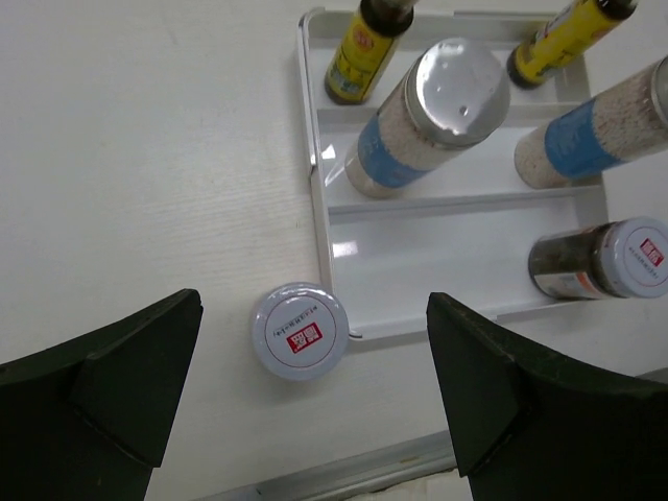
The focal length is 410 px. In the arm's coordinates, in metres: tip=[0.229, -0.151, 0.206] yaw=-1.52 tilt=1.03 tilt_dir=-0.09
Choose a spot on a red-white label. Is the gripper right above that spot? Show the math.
Red-white label: at (309, 334)
Spot straight below the gripper: (280, 303)
Error right in the picture ≈ 0.018 m
Error up in the picture ≈ -0.019 m
Picture right, in the arm's axes = (cos(yaw), sin(yaw)) = (cos(-1.52), sin(-1.52)) = (0.051, -0.999)
Picture up, in the arm's axes = (-sin(yaw), cos(yaw)) = (0.999, 0.051)
Move = error right × picture right + error up × picture up = 0.018 × (0.051, -0.999) + (-0.019) × (0.999, 0.051) = (-0.018, -0.019) m
Goal = tip + move = (0.229, -0.151) + (-0.018, -0.019) = (0.211, -0.170) m
Length of the move = √((-0.018)² + (-0.019)²) = 0.026 m
Lined up (within 0.02 m)? 0.026 ≥ 0.02, so no
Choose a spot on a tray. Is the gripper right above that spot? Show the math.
Tray: at (457, 235)
Spot straight below the gripper: (280, 303)
Error right in the picture ≈ 0.171 m
Error up in the picture ≈ 0.064 m
Picture right, in the arm's axes = (cos(yaw), sin(yaw)) = (cos(-1.52), sin(-1.52)) = (0.051, -0.999)
Picture up, in the arm's axes = (-sin(yaw), cos(yaw)) = (0.999, 0.051)
Move = error right × picture right + error up × picture up = 0.171 × (0.051, -0.999) + 0.064 × (0.999, 0.051) = (0.073, -0.168) m
Goal = tip + move = (0.229, -0.151) + (0.073, -0.168) = (0.302, -0.319) m
Length of the move = √(0.073² + (-0.168)²) = 0.183 m
Lined up (within 0.02 m)? 0.183 ≥ 0.02, so no
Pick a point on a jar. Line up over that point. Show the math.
Jar: at (613, 260)
Spot straight below the gripper: (280, 303)
Error right in the picture ≈ 0.242 m
Error up in the picture ≈ 0.032 m
Picture right, in the arm's axes = (cos(yaw), sin(yaw)) = (cos(-1.52), sin(-1.52)) = (0.051, -0.999)
Picture up, in the arm's axes = (-sin(yaw), cos(yaw)) = (0.999, 0.051)
Move = error right × picture right + error up × picture up = 0.242 × (0.051, -0.999) + 0.032 × (0.999, 0.051) = (0.044, -0.240) m
Goal = tip + move = (0.229, -0.151) + (0.044, -0.240) = (0.273, -0.391) m
Length of the move = √(0.044² + (-0.240)²) = 0.244 m
Lined up before moving (within 0.02 m)? 0.244 ≥ 0.02, so no
